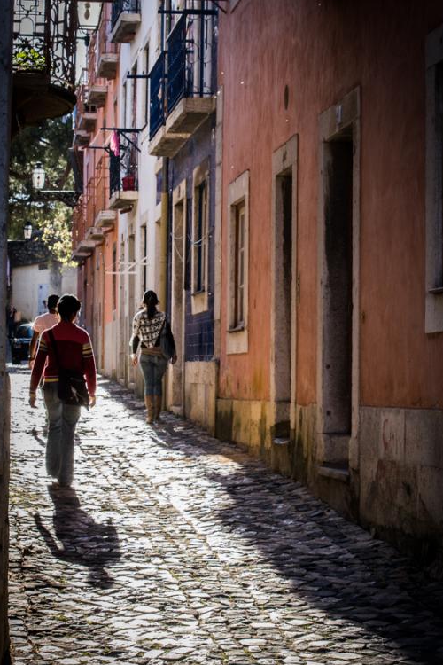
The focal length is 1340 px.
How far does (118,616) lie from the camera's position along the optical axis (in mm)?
6169

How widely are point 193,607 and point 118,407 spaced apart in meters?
15.2

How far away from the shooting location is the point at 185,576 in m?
7.22

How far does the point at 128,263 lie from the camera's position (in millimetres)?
27732

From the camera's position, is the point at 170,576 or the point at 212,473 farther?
the point at 212,473

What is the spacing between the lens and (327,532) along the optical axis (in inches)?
348

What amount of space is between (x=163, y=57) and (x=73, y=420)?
28.9 feet

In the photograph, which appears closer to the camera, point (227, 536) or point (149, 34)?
point (227, 536)

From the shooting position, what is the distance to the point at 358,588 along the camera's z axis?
698cm

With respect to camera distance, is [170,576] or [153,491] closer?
[170,576]

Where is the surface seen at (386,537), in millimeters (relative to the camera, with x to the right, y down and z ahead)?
(1026, 1273, 8326)

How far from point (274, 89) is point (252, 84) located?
134cm

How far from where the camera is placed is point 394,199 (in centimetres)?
847

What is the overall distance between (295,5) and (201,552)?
229 inches

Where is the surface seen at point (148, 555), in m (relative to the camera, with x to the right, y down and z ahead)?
(-0.43, 1.30, 7.84)

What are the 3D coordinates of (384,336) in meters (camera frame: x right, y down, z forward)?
(1.05, 0.03, 8.65)

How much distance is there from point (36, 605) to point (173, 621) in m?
0.71

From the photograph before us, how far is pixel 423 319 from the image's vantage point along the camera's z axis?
25.6 ft

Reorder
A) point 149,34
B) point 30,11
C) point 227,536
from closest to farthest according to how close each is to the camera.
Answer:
point 227,536 < point 30,11 < point 149,34

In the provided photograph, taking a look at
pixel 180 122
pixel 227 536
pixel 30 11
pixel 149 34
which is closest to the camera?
pixel 227 536

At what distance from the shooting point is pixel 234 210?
15.5m

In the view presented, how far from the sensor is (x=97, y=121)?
1572 inches

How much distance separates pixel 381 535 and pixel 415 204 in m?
2.09
